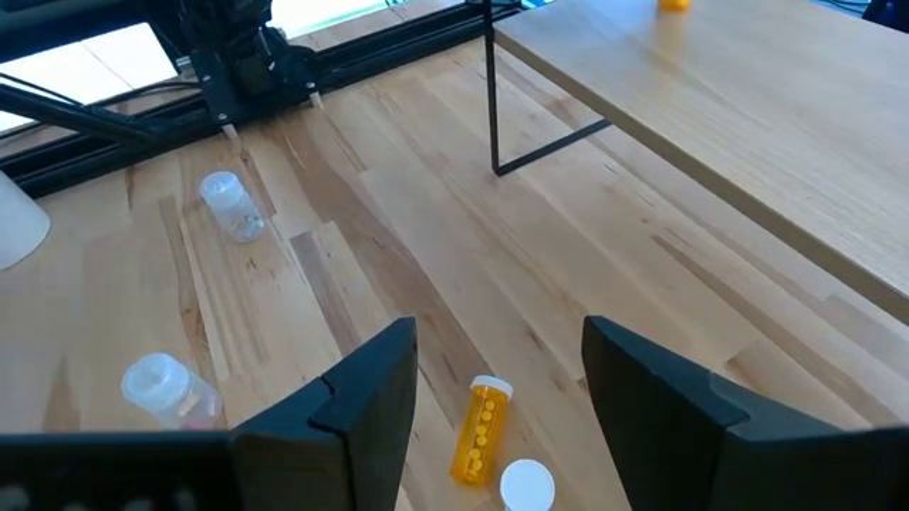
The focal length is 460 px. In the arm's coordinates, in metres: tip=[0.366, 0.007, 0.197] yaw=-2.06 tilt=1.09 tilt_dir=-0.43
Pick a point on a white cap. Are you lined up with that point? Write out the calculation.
White cap: at (529, 484)
Where the gripper would land, going straight down: (522, 499)
Offset right in the picture ≈ 0.004 m
Offset up in the picture ≈ 0.007 m
Picture right, in the arm's axes = (cos(yaw), sin(yaw)) = (cos(-2.06), sin(-2.06)) = (-0.470, -0.883)
Picture up, in the arm's axes = (-sin(yaw), cos(yaw)) = (0.883, -0.470)
Move = offset right · picture right + offset up · picture up = 0.004 · (-0.470, -0.883) + 0.007 · (0.883, -0.470) = (0.004, -0.007) m
Goal = tip + move = (0.366, 0.007) + (0.004, -0.007) = (0.370, 0.000) m
Distance to move = √(0.004² + (-0.007)²) = 0.008 m
Lined up (within 0.02 m)? 0.008 < 0.02, so yes
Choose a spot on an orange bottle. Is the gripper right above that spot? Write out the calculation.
Orange bottle: at (480, 433)
Where the gripper would land, going straight down: (522, 499)
Offset right in the picture ≈ -0.022 m
Offset up in the picture ≈ 0.050 m
Picture right, in the arm's axes = (cos(yaw), sin(yaw)) = (cos(-2.06), sin(-2.06)) = (-0.470, -0.883)
Picture up, in the arm's axes = (-sin(yaw), cos(yaw)) = (0.883, -0.470)
Move = offset right · picture right + offset up · picture up = -0.022 · (-0.470, -0.883) + 0.050 · (0.883, -0.470) = (0.054, -0.004) m
Goal = tip + move = (0.366, 0.007) + (0.054, -0.004) = (0.420, 0.003) m
Distance to move = √(0.054² + (-0.004)²) = 0.054 m
Lined up (within 0.02 m)? 0.054 ≥ 0.02, so no
